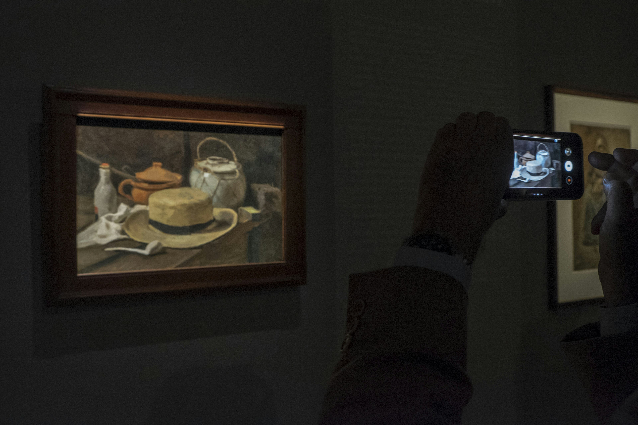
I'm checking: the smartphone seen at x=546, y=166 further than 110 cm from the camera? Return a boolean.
false

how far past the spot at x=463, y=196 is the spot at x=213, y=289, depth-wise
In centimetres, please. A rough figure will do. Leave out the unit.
33

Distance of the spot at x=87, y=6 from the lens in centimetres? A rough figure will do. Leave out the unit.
69

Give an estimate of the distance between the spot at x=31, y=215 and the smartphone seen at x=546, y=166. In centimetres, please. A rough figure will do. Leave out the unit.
60

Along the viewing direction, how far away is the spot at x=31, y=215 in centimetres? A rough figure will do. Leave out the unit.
66

